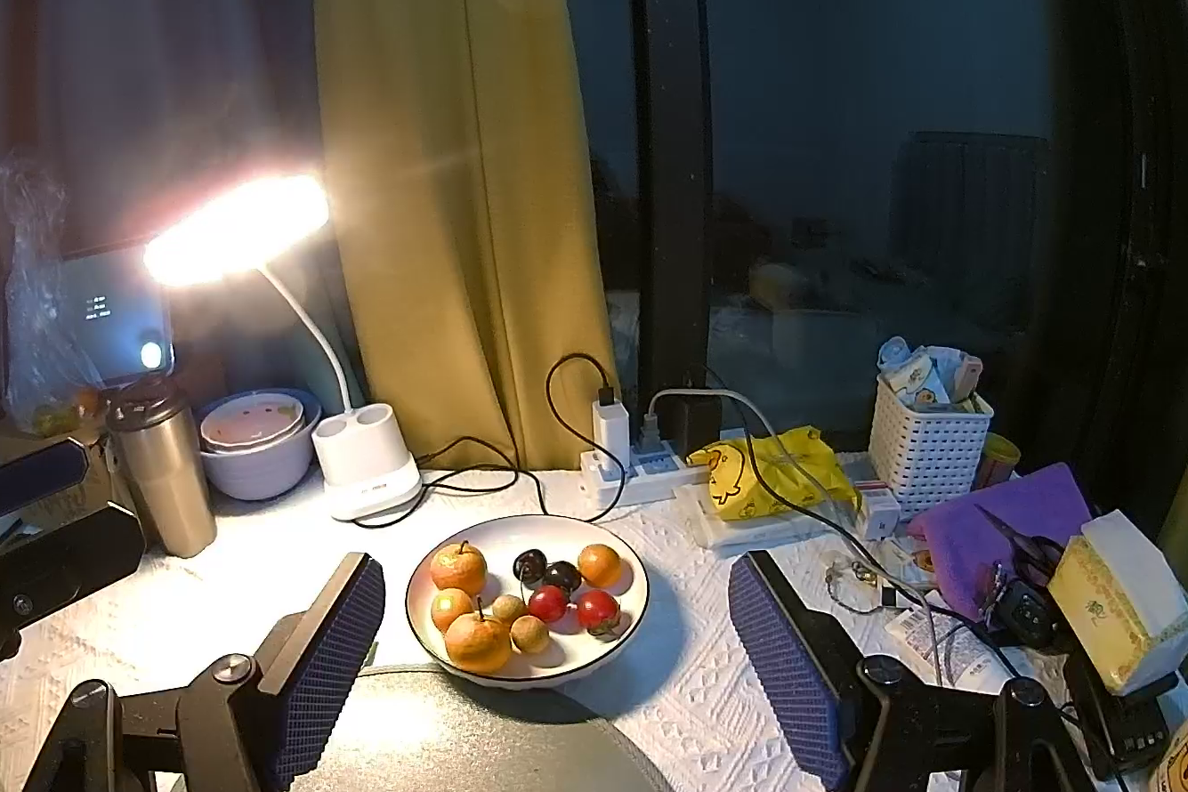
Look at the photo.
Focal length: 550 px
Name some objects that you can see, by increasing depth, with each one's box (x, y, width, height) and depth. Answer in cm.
orange fruit: [445, 612, 67, 63], 32.0 cm
white plate: [405, 515, 243, 174], 35.1 cm
red cherry tomato: [576, 589, 45, 47], 35.8 cm
orange fruit: [431, 588, 44, 46], 36.3 cm
red cherry tomato: [527, 585, 41, 39], 37.0 cm
stainless steel tumbler: [108, 378, 108, 180], 37.5 cm
orange fruit: [430, 541, 57, 54], 39.3 cm
orange fruit: [578, 544, 45, 43], 39.9 cm
white woven basket: [869, 378, 124, 141], 41.0 cm
yellow plastic bag: [688, 426, 169, 95], 44.3 cm
white power strip: [580, 441, 128, 69], 51.6 cm
white desk lamp: [144, 175, 278, 346], 53.9 cm
white plate: [199, 392, 104, 60], 56.4 cm

